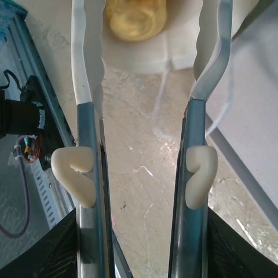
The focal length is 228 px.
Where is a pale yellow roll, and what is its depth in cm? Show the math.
Position in the image: (135, 17)
Edges: (108, 20), (165, 20)
Size in pixels = 165 - 108 = 57 px
Physical size ≈ 6.1 cm
Depth = focal length * physical size / size in pixels = 228 * 6.1 / 57 = 24.4 cm
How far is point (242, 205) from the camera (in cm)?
20.4
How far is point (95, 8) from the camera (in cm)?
9.7
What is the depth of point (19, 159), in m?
0.49
